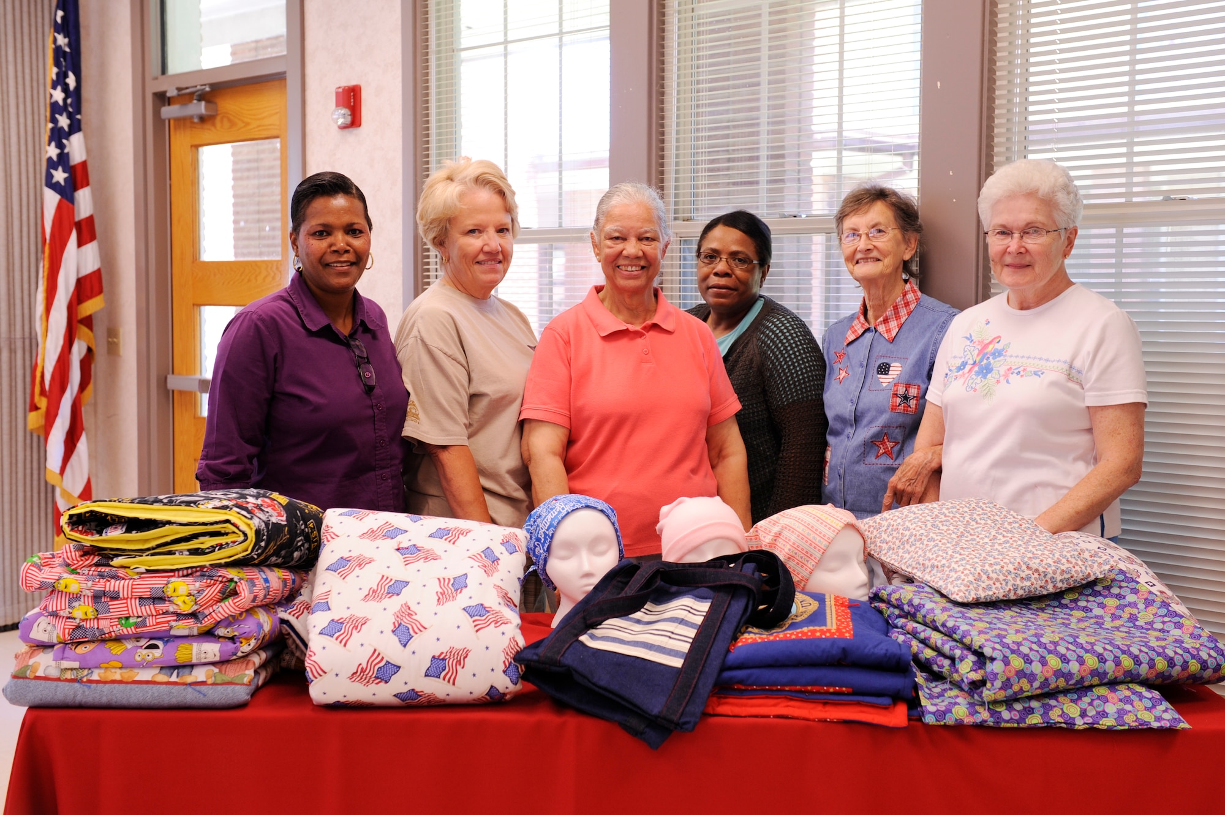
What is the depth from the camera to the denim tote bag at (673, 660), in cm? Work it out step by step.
Edge pixels: (583, 711), (761, 549)
Real size parallel to the image plane ≈ 31.8 cm
Apparent size = √((761 − 583)² + (711 − 549)²) = 241 px
Focal length ≈ 920 px
Distance = focal length × real size ÷ apparent size = 920 × 31.8 ÷ 241 = 121.4 cm
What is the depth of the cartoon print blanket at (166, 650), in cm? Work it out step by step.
Edge pixels: (22, 640), (280, 635)
Real size parallel to the image plane ≈ 35.1 cm
Apparent size = √((280 − 22)² + (640 − 635)²) = 258 px
Distance = focal length × real size ÷ apparent size = 920 × 35.1 ÷ 258 = 125.2 cm
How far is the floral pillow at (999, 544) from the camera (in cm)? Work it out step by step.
Edge pixels: (872, 555), (1100, 555)
Real size parallel to the image plane ≈ 33.5 cm
Apparent size = 1100 − 872 = 228 px
Distance = focal length × real size ÷ apparent size = 920 × 33.5 ÷ 228 = 135.2 cm
